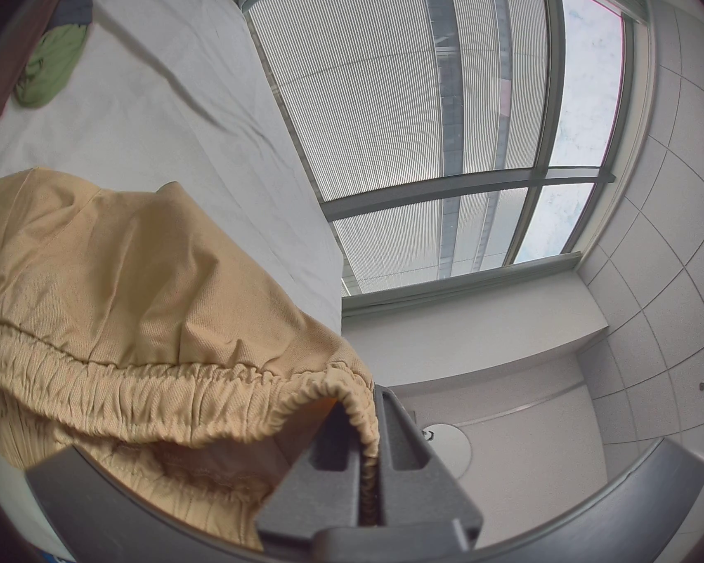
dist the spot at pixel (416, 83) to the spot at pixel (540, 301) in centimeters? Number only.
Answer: 219.2
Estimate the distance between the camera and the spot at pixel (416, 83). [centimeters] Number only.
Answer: 81.9
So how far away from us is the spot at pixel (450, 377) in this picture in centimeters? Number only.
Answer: 165.4
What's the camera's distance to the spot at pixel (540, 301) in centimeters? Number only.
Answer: 169.7
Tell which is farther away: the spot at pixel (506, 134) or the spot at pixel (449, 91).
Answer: spot at pixel (506, 134)
